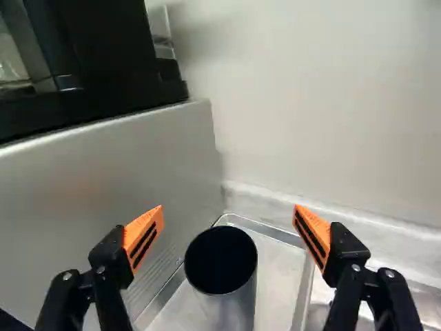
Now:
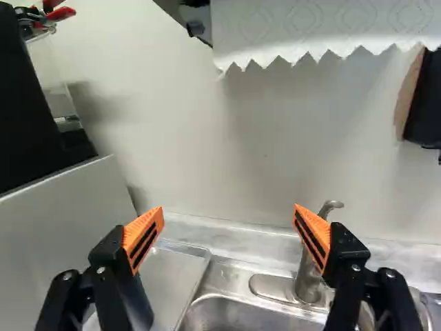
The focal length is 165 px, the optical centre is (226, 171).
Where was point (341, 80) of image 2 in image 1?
out of view
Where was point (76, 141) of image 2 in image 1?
[169, 74]
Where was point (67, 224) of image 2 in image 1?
[159, 180]
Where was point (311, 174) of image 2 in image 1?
out of view
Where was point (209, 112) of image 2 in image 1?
[372, 27]
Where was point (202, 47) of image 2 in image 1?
out of view
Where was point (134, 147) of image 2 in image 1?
[224, 95]
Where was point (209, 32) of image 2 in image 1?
out of view
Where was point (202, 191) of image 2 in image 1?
[312, 161]
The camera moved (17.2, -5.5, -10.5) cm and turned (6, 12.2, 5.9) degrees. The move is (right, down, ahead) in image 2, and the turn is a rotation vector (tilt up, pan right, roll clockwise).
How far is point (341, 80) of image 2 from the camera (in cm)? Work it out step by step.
In image 1: out of view, so can't triangulate
Depth by eye ≈ 29.3 cm
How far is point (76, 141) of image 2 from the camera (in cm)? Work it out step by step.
In image 1: (169, 74)
Lens distortion: small
Corrected for the turn = (169, 74) rotated by (-6, -12.2, -5.9) degrees = (121, 95)
Parallax in y = 95 - 141 = -46 px
Pixels from centre = 95 - 171 = -76 px
Depth = (focal length · move down - pixels from centre · move ahead) / parallax = (165 · (-5.5) - (-76) · (-10.5)) / (-46) = (-907.5 - 798) / (-46) = -1705.5 / (-46) = 37.1 cm
